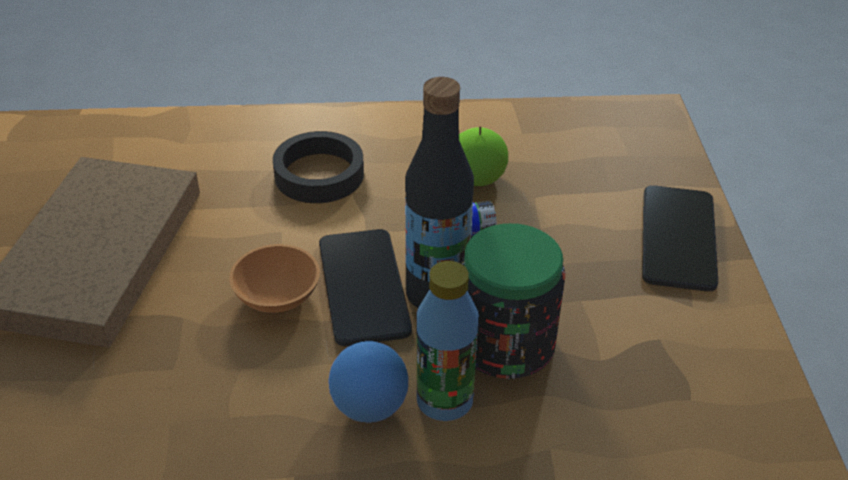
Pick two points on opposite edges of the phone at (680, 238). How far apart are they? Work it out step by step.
True span ≈ 7.2 cm
Edge pixels: (643, 237), (715, 239)
Apparent span = √((715 − 643)² + (239 − 237)²) = 72 px
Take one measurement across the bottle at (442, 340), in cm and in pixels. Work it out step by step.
True span ≈ 4.7 cm
Edge pixels: (417, 340), (476, 341)
Apparent span = √((476 − 417)² + (341 − 340)²) = 59 px
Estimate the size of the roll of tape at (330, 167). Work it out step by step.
True span ≈ 9.6 cm
Edge pixels: (273, 167), (363, 167)
Apparent span = 363 − 273 = 90 px
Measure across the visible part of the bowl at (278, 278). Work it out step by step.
True span ≈ 8.3 cm
Edge pixels: (229, 278), (318, 278)
Apparent span = 318 − 229 = 89 px
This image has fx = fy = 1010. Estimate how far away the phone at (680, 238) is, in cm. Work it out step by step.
Depth = focal length × true span ÷ apparent span = 1010 × 7.2 ÷ 72 = 101.0 cm
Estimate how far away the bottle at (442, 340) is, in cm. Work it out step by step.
Depth = focal length × true span ÷ apparent span = 1010 × 4.7 ÷ 59 = 80.5 cm
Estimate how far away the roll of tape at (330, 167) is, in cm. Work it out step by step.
Depth = focal length × true span ÷ apparent span = 1010 × 9.6 ÷ 90 = 107.7 cm
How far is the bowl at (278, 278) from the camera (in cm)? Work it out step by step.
Depth = focal length × true span ÷ apparent span = 1010 × 8.3 ÷ 89 = 94.2 cm
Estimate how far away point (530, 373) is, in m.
0.88
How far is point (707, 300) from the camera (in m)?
0.96
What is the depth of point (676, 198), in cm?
106.2
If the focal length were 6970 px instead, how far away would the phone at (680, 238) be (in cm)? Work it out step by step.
Depth = focal length × true span ÷ apparent span = 6970 × 7.2 ÷ 72 = 697.0 cm
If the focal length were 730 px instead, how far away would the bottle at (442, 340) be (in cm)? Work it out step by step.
Depth = focal length × true span ÷ apparent span = 730 × 4.7 ÷ 59 = 58.2 cm
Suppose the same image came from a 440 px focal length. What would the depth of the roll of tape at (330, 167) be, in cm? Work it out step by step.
Depth = focal length × true span ÷ apparent span = 440 × 9.6 ÷ 90 = 46.9 cm
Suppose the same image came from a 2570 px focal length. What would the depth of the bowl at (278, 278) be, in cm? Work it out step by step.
Depth = focal length × true span ÷ apparent span = 2570 × 8.3 ÷ 89 = 239.7 cm
